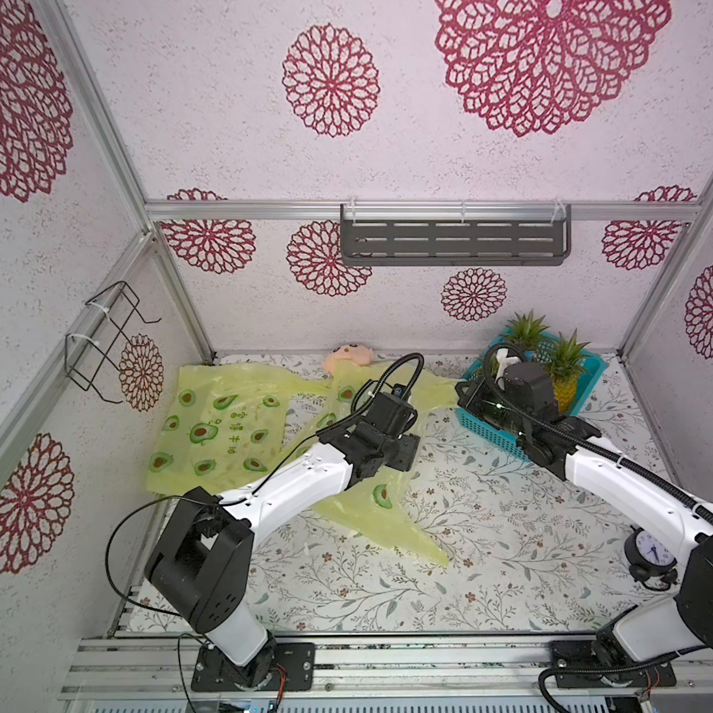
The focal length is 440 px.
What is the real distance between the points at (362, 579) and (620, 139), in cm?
98.9
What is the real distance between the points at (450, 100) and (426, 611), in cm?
93.7
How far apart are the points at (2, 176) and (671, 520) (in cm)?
97.0
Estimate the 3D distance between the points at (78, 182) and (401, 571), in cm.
91.6
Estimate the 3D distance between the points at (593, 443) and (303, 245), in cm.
77.3
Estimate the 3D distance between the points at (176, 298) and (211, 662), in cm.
80.6
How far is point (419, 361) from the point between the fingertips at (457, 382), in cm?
11.8
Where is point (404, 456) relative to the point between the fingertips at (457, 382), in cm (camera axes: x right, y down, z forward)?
-10.0, 13.4, -4.0
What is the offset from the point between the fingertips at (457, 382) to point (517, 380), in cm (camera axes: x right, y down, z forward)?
5.8, 0.3, -20.6
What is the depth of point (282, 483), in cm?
52.9
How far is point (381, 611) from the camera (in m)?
0.82
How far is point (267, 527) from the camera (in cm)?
49.9
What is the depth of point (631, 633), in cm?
62.6
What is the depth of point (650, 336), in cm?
119.6
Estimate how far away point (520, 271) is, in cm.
109.6
